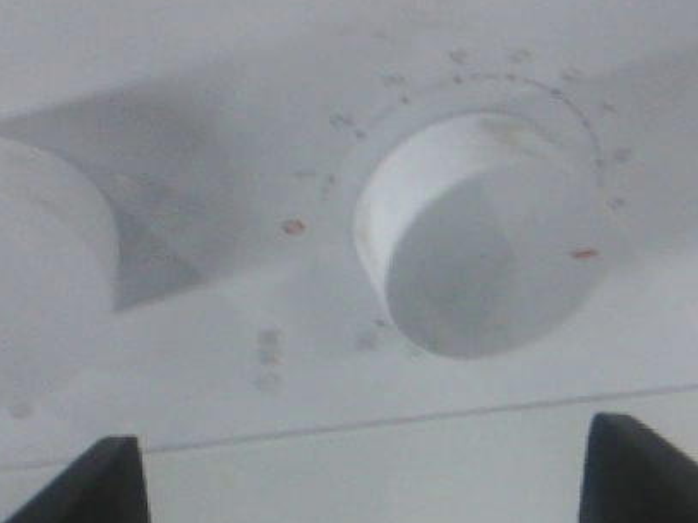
Question: Given 8 centimetres, is the point at <381, 448> nearer the camera than that? Answer yes or no.
Answer: No.

Question: what depth is the point at <503, 294> at
Answer: 12.9 centimetres.

Question: camera to the point at <208, 381> distance pls
Answer: 14.7 centimetres.

Question: From where this photo was taken, how far away is the point at <683, 340>?
Answer: 16.1 centimetres.

Question: Measure the straight-line distance from the point at <503, 294> to the point at <683, 340>.
Answer: 5.1 centimetres.

